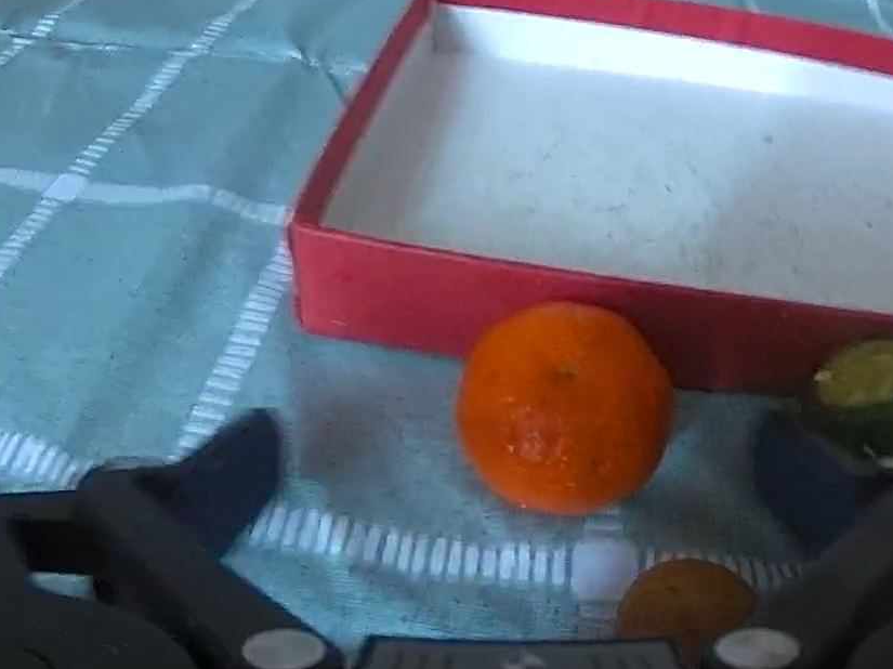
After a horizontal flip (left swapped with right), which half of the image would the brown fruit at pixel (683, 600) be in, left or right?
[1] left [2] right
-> 1
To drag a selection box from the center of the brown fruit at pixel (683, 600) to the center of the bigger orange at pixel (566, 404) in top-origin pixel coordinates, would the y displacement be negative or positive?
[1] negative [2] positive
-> 1
